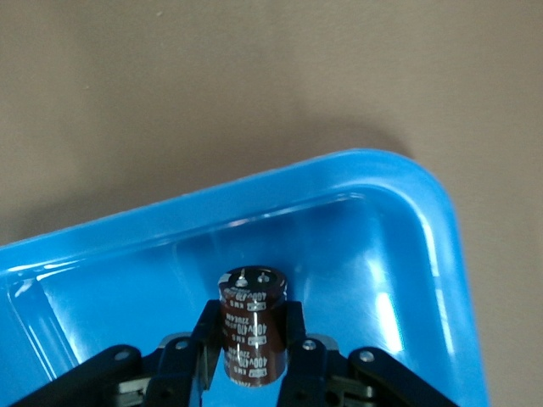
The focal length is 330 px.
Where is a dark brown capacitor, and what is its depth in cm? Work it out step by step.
Position in the image: (252, 326)
Edge pixels: (252, 266), (252, 387)
Size in pixels = 387 − 266 = 121 px
True size ≈ 5.0 cm
Depth = focal length × true size / size in pixels = 330 × 5.0 / 121 = 13.6 cm
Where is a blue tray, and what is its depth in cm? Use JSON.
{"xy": [424, 254], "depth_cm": 12.9}
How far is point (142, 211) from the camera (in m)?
0.14
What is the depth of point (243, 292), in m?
0.13
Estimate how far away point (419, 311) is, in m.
0.15
